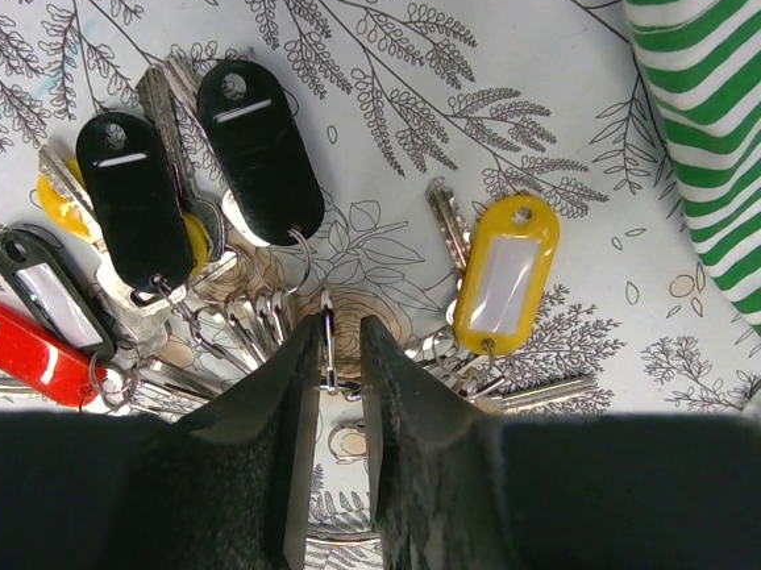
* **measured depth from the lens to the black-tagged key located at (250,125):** 12.6 centimetres
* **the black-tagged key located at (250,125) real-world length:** 4.5 centimetres
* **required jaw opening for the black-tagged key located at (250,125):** 2.2 centimetres
